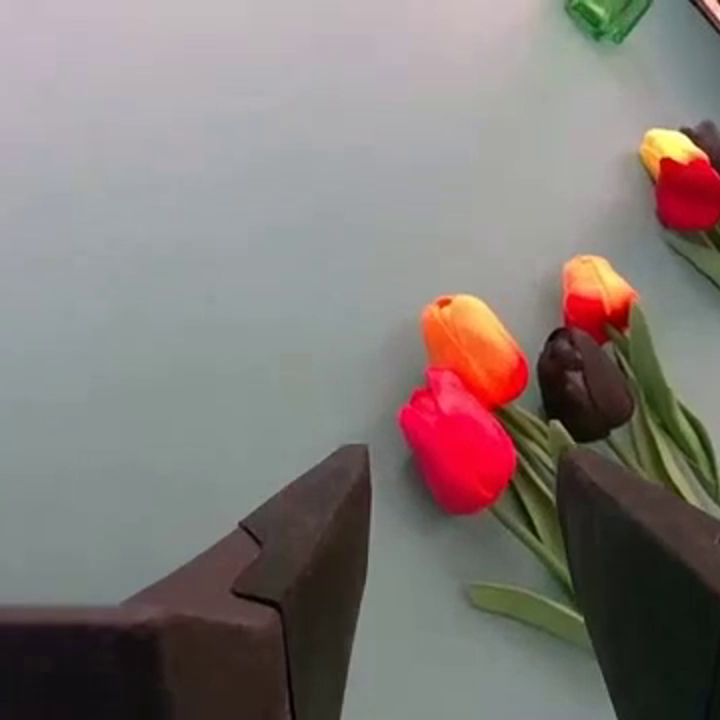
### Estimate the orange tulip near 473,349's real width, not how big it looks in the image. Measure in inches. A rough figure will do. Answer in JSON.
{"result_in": 1}

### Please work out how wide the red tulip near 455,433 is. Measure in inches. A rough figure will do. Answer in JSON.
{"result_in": 1}

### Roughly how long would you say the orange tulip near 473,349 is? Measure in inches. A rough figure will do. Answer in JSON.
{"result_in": 2}

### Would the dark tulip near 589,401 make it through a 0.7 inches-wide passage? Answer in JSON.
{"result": false}

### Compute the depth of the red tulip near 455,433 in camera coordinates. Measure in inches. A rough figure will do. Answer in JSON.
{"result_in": 8}

